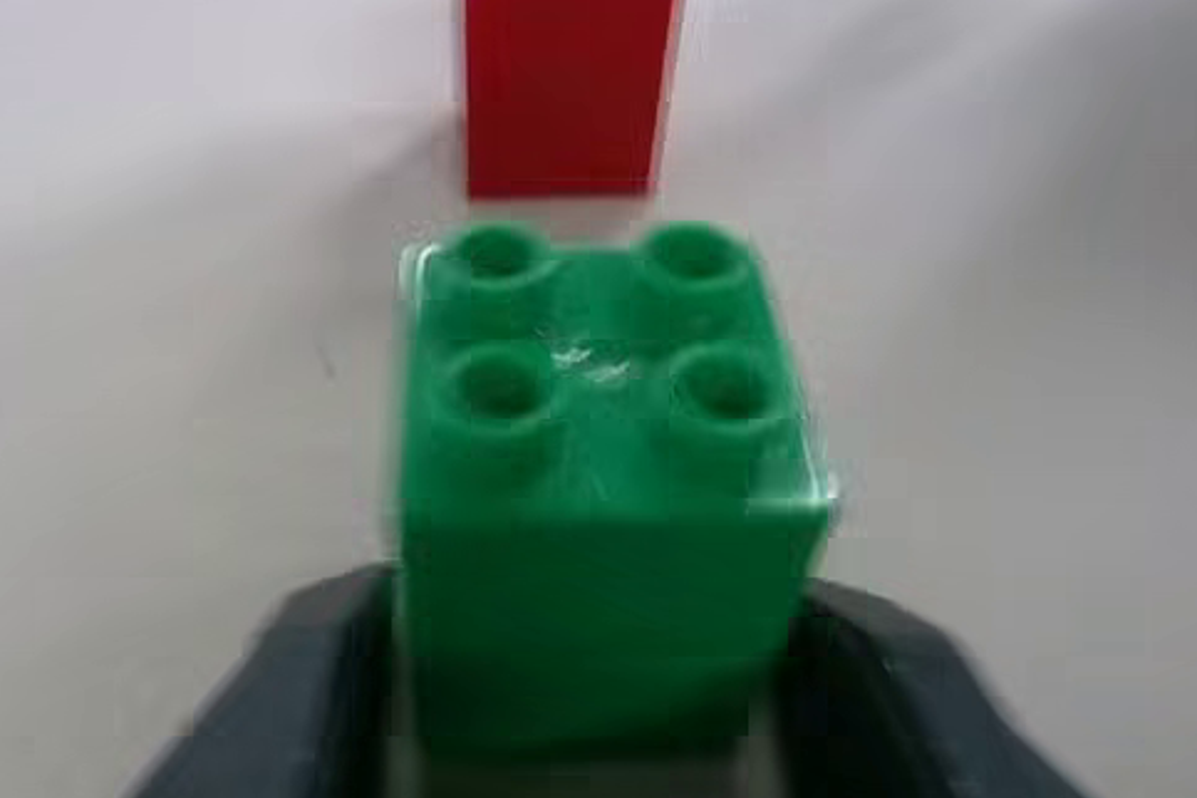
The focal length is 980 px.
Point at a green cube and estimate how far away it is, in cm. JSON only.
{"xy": [618, 489], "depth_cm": 7.4}
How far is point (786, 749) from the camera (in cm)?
9.2
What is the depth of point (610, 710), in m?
0.093
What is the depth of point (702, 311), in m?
0.083
